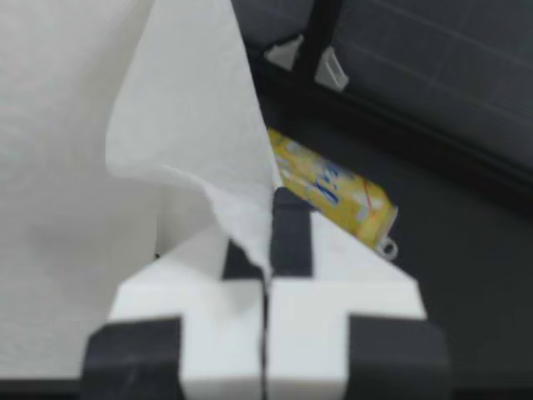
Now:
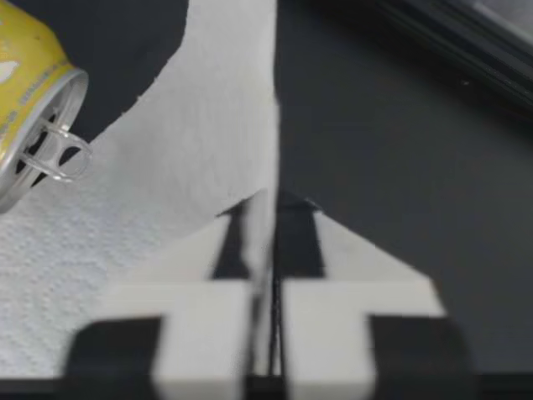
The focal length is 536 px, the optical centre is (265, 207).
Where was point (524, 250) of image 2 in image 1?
out of view
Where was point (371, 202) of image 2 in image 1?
[525, 282]
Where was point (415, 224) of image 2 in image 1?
out of view
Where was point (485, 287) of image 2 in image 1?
out of view
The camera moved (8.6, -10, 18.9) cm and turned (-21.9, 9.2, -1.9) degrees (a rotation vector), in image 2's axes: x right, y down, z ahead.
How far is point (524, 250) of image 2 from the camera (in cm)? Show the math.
Same point in image 1: out of view, so can't triangulate
Estimated depth ~ 27.2 cm
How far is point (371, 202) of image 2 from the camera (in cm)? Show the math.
Same point in image 1: (525, 282)
Lens distortion: small
Corrected for the turn = (525, 282) rotated by (21.9, -9.2, 1.9) degrees = (429, 82)
Parallax in y = 82 - 202 = -120 px
Pixels from centre = 82 - 207 = -125 px
Depth = (focal length * move down - pixels from centre * move ahead) / parallax = (536 * (-10) - (-125) * 18.9) / (-120) = (-5360 - (-2362.5)) / (-120) = -2997.5 / (-120) = 25.0 cm
